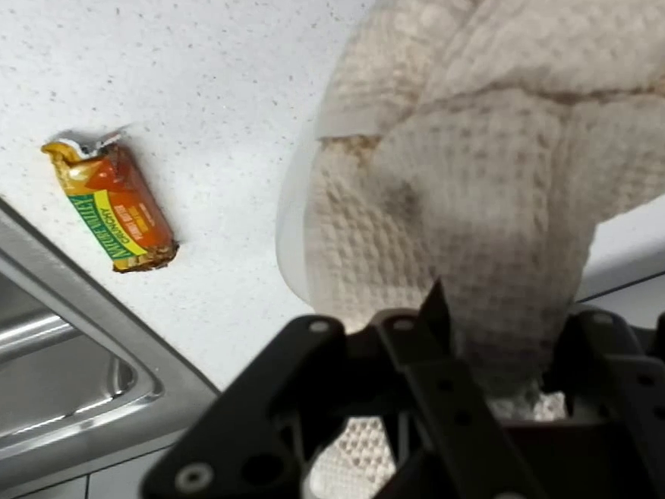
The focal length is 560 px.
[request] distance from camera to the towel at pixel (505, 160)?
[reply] 116 millimeters.
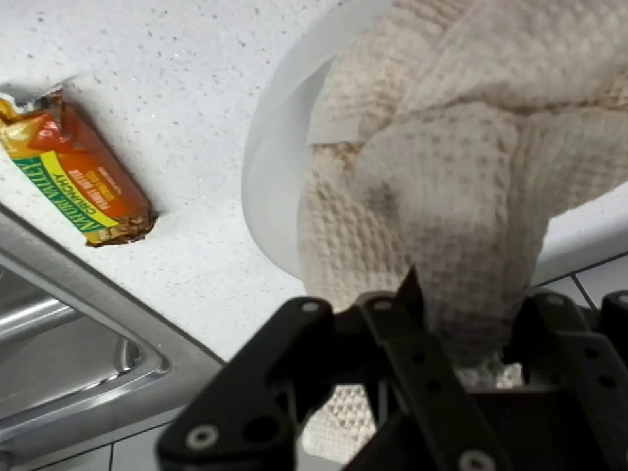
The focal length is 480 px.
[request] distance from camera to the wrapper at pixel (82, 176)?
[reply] 275 millimeters.
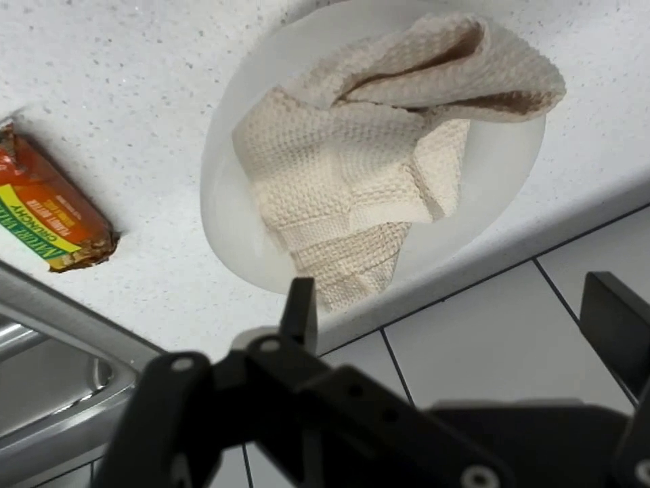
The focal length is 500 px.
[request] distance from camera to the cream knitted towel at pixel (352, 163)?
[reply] 288 millimeters.
